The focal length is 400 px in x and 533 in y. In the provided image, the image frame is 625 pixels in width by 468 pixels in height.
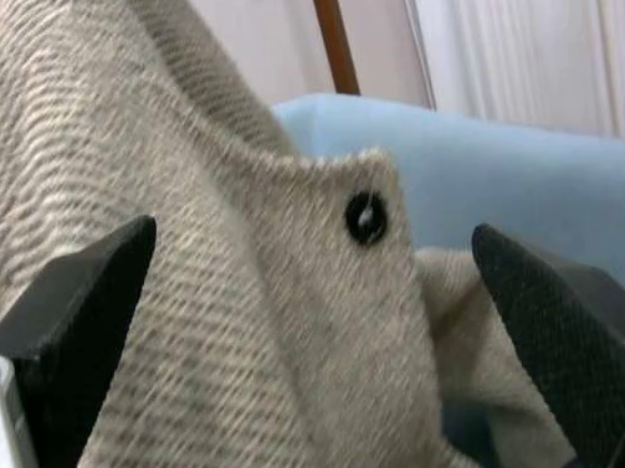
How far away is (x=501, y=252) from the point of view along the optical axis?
0.386 feet

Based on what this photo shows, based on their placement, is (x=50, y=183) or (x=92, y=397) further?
(x=50, y=183)

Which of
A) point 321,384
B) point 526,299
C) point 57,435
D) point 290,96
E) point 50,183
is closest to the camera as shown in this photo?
point 57,435

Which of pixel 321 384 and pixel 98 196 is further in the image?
pixel 321 384

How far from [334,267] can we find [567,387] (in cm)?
11.4

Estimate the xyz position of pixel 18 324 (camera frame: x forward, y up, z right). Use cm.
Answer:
(7.6, -1.4, -6.0)

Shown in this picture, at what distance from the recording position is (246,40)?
0.875 m

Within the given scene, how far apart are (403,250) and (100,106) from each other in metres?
0.143

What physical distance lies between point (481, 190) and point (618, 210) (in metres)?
0.150

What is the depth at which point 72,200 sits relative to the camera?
139mm

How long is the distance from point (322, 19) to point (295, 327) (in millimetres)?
747

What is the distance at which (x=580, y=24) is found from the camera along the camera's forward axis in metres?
0.904

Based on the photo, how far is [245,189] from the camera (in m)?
0.190

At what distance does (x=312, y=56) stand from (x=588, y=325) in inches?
38.08

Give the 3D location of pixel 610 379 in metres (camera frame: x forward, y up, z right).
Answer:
(0.083, -0.021, 0.058)

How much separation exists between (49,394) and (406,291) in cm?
16.0

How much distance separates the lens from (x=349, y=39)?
3.498ft

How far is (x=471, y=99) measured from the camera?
1130 mm

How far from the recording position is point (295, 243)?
0.196 metres

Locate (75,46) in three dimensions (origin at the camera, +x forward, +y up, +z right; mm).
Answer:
(157, 58, -98)

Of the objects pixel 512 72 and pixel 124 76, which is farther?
pixel 512 72

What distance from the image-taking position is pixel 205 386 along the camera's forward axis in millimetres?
145

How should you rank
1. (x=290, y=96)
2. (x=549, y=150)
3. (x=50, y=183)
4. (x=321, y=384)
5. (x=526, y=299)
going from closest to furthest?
(x=526, y=299)
(x=50, y=183)
(x=321, y=384)
(x=549, y=150)
(x=290, y=96)
